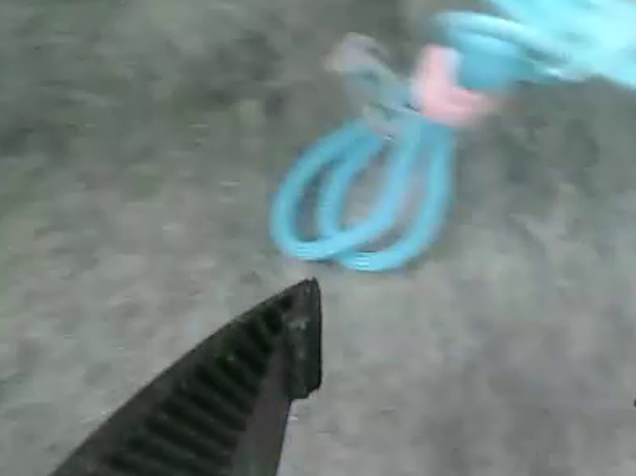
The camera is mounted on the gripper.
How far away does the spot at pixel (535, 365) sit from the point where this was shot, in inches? ~10.0 inches.
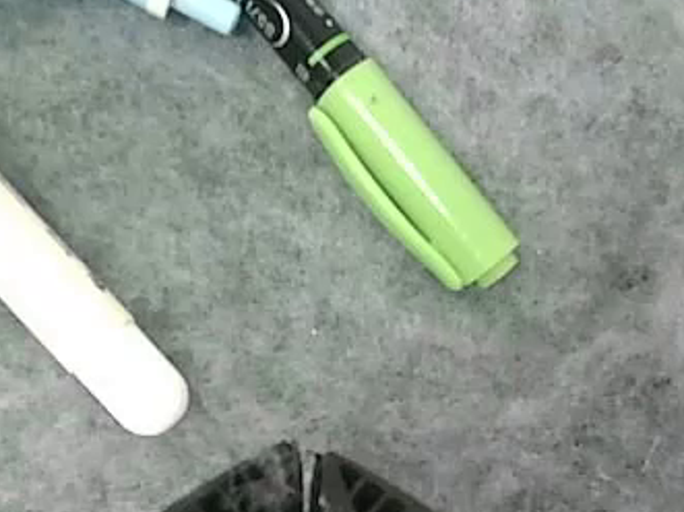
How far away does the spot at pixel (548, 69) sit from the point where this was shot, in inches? ~6.7 inches.
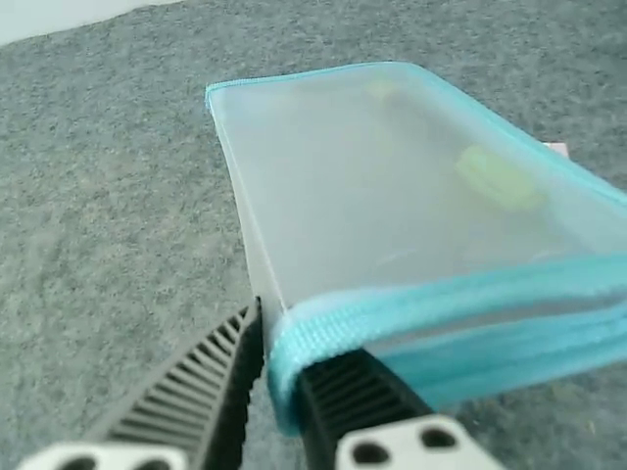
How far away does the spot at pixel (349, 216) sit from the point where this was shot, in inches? ~7.7 inches.
